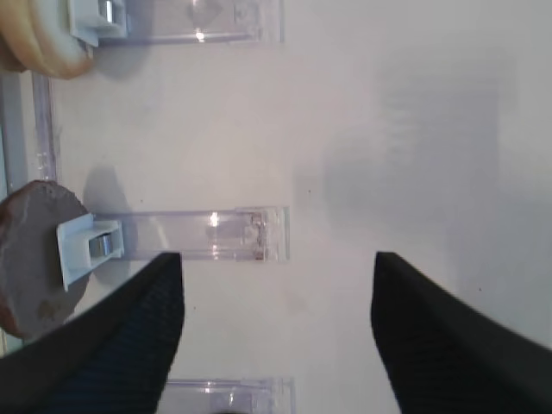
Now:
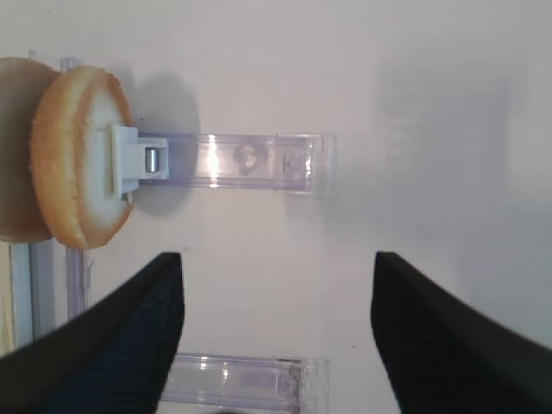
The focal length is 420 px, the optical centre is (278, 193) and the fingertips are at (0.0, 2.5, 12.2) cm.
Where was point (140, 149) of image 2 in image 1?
out of view
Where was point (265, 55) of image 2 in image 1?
out of view
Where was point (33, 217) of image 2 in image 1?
out of view
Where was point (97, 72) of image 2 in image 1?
out of view
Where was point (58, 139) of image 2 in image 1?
out of view
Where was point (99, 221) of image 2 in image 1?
[56, 47]
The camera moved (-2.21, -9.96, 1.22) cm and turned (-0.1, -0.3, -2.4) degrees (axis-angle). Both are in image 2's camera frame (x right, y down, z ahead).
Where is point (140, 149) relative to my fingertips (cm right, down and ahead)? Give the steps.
In image 1: out of view, so can't triangulate
Estimated depth ≈ 23.4 cm
Right of the camera = (x − centre x) × depth ÷ focal length = (140 − 278) × 23.4 ÷ 420 = -7.7 cm
Down from the camera = (y − centre y) × depth ÷ focal length = (149 − 193) × 23.4 ÷ 420 = -2.5 cm
From the fingertips = (right, down, depth) − fingertips = (-7.7, -2.5, 23.4) − (0.0, 2.5, 12.2) = (-7.7, -5.0, 11.2) cm
Is that point where the fingertips would close? no
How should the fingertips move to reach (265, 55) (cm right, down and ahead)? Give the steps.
In image 1: out of view, so can't triangulate
Estimated depth ≈ 25.4 cm
Right of the camera = (x − centre x) × depth ÷ focal length = (265 − 278) × 25.4 ÷ 420 = -0.8 cm
Down from the camera = (y − centre y) × depth ÷ focal length = (55 − 193) × 25.4 ÷ 420 = -8.3 cm
From the fingertips = (right, down, depth) − fingertips = (-0.8, -8.3, 25.4) − (0.0, 2.5, 12.2) = (-0.8, -10.8, 13.2) cm
Is that point where the fingertips would close? no
